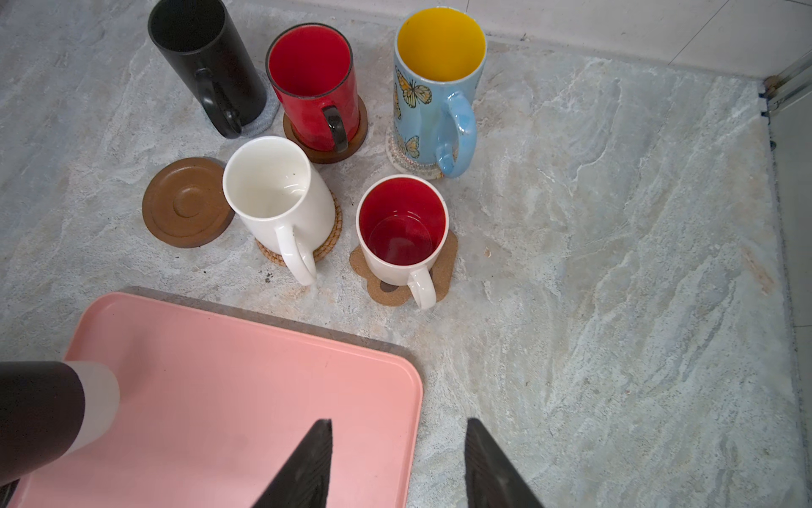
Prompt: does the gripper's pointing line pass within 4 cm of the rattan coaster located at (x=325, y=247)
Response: no

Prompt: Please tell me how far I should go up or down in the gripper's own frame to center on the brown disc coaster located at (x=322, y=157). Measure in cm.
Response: up 4.8 cm

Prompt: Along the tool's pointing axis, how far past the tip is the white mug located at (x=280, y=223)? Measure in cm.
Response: about 18.8 cm

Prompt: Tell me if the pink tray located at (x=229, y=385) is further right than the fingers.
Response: no

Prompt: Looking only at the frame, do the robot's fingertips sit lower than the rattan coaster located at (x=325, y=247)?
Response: yes

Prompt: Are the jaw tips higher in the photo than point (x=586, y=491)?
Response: yes

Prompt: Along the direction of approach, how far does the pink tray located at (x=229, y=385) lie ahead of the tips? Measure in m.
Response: about 0.164 m

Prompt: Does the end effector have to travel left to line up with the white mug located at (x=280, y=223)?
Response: yes

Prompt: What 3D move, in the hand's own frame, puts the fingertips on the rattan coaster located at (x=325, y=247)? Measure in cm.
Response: left 7.5 cm / down 4.0 cm / forward 25.5 cm

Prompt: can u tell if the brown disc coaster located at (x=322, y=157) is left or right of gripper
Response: left

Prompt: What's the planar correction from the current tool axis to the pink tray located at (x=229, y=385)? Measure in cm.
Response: left 17.1 cm / down 15.1 cm

